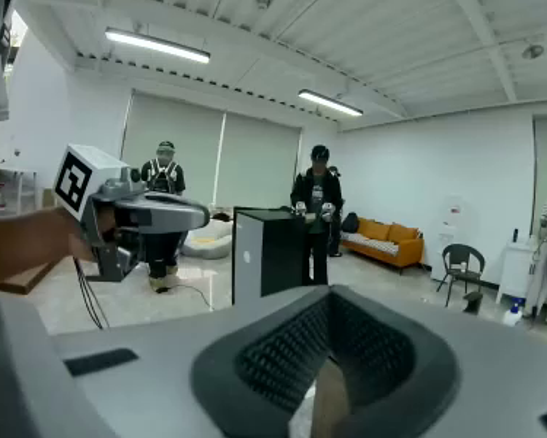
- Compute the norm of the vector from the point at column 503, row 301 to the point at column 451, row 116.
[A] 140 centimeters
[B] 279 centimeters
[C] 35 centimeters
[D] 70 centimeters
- B
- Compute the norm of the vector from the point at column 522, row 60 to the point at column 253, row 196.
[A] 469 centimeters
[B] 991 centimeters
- A
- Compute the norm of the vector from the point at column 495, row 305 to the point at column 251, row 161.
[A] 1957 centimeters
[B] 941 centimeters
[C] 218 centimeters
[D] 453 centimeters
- D
